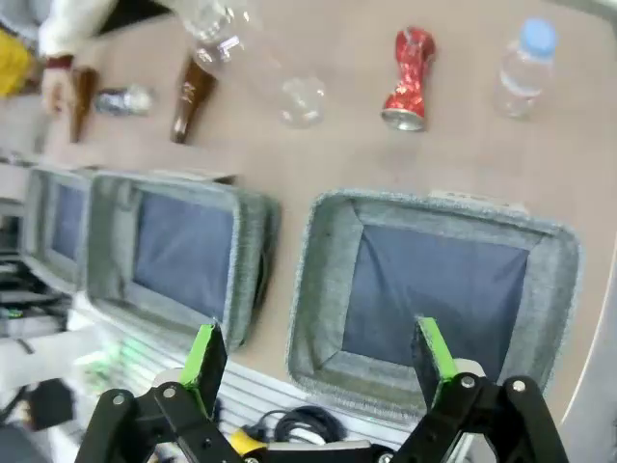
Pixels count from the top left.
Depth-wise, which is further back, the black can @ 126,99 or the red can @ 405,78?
The black can.
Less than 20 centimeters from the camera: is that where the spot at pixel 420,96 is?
No.
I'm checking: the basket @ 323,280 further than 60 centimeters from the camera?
No.
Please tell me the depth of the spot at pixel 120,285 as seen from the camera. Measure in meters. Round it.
0.55 meters.
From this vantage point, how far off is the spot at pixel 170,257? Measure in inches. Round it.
21 inches.
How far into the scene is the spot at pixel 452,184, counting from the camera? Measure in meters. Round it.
0.39 meters.
